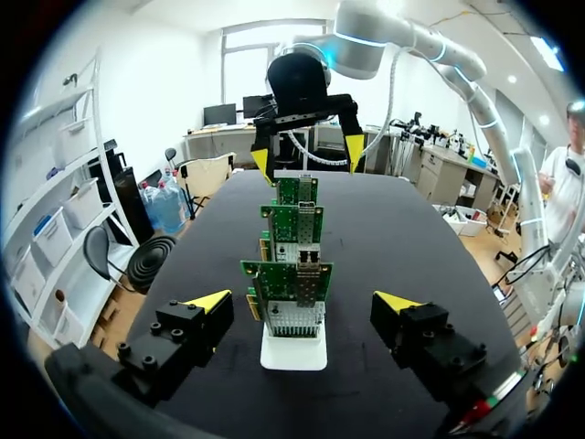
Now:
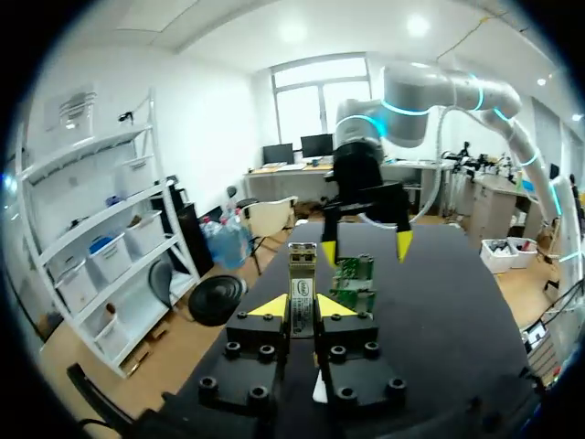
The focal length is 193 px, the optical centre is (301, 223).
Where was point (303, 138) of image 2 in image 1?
[245, 98]
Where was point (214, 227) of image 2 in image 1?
[152, 191]
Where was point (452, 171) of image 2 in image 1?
[400, 138]
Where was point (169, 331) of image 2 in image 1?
[119, 310]
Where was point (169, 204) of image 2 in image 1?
[106, 169]
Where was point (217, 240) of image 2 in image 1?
[155, 205]
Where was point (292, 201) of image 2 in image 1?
[231, 158]
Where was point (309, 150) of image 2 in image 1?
[251, 111]
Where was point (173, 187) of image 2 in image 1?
[112, 151]
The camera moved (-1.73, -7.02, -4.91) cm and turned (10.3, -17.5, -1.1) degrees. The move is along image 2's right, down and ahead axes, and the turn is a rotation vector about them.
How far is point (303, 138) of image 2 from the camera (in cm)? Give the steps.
Match in image 1: (245, 98)
Lens distortion: too large to triangulate
Depth ~ 270.9 cm
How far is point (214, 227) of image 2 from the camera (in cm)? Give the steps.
Match in image 1: (152, 191)
Lens distortion: too large to triangulate
Depth ~ 184.3 cm
